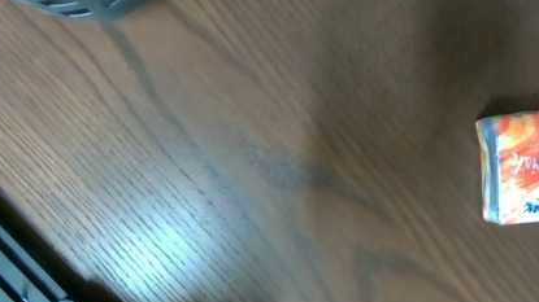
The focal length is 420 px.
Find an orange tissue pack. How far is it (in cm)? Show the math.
Position in the image: (525, 139)
Endpoints: (522, 113), (531, 222)
Span in pixels = sqrt((531 - 522)^2 + (222 - 113)^2) = 109 px
Physical span: about 7.1 cm
Distance = focal length * physical span / span in pixels = 420 * 7.1 / 109 = 27.4 cm
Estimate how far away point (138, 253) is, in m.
0.321
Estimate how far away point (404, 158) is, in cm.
30.6
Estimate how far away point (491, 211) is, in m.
0.290
